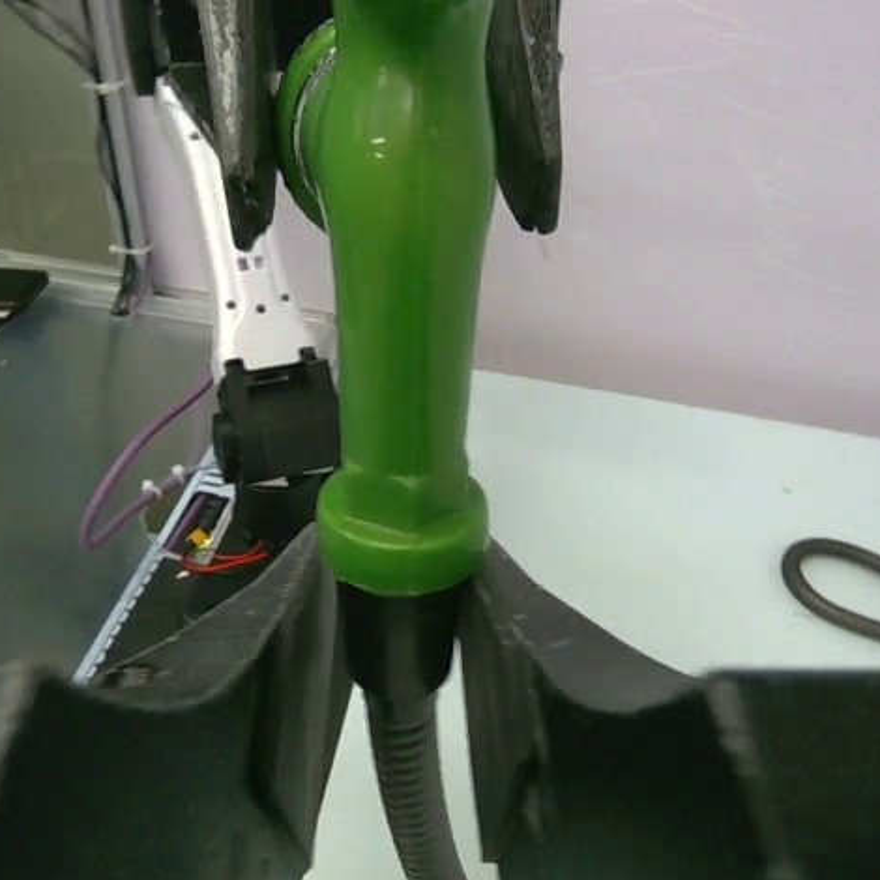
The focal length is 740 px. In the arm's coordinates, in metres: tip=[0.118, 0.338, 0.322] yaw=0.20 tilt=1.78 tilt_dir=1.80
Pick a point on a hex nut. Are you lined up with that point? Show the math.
Hex nut: pixel (397, 530)
Where the gripper would land if it went straight down: below the image
Gap right in the image ≈ -0.002 m
Gap up in the image ≈ -0.026 m (as if seen from straight overhead; perspective puts the point's pixel above the landing spot)
Image right, in the arm's axes = (cos(yaw), sin(yaw)) = (cos(0.20), sin(0.20)) = (0.980, 0.199)
Image up, in the arm's axes = (-sin(yaw), cos(yaw)) = (-0.199, 0.980)
Move = gap right × image right + gap up × image up = -0.002 × (0.980, 0.199) + (-0.026) × (-0.199, 0.980) = (0.003, -0.026) m
Goal = tip + move = (0.118, 0.338) + (0.003, -0.026) = (0.121, 0.312) m
Distance to move = √(0.003² + (-0.026)²) = 0.026 m
Lined up (within 0.02 m)? 0.026 ≥ 0.02, so no
